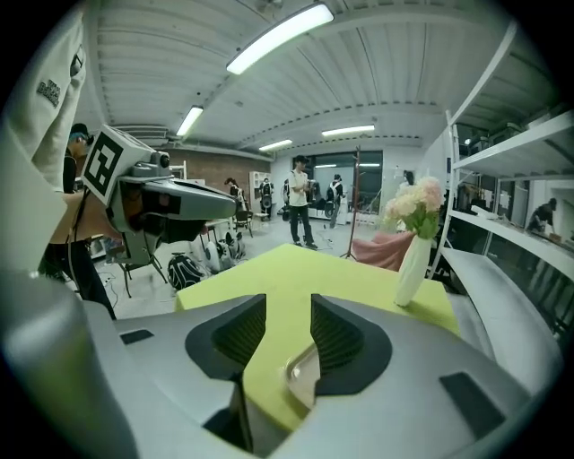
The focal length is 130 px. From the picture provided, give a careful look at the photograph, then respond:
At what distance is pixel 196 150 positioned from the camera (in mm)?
3322

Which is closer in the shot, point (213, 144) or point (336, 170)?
point (213, 144)

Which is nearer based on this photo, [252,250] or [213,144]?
[252,250]

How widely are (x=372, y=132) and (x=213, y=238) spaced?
5.036m

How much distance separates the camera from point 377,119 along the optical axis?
7.423 ft

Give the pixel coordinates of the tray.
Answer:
(300,372)

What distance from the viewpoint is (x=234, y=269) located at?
53.3 centimetres

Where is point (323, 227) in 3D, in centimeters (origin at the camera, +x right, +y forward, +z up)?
(110.3, 403.9, 7.1)

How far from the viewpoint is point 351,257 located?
6.769 feet

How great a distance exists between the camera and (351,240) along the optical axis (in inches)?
72.85

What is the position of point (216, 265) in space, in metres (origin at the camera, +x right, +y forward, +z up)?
(-0.982, 1.752, -0.507)

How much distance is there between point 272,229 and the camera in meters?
3.856

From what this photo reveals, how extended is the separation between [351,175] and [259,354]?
196.41 inches

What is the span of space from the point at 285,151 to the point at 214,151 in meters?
2.713

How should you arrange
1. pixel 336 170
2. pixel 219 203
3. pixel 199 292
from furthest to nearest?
pixel 336 170 > pixel 199 292 > pixel 219 203

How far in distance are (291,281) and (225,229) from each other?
270.0 cm

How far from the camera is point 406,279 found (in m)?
0.285

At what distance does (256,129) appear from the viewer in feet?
10.682
